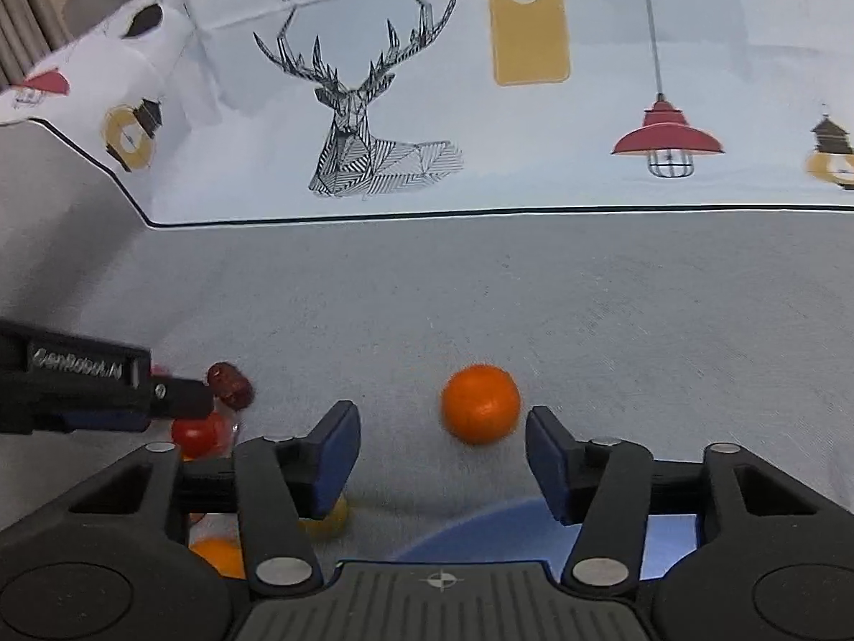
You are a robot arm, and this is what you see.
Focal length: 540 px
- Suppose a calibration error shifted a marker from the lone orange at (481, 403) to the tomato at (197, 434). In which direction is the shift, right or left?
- left
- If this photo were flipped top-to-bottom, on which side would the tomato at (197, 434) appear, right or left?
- left
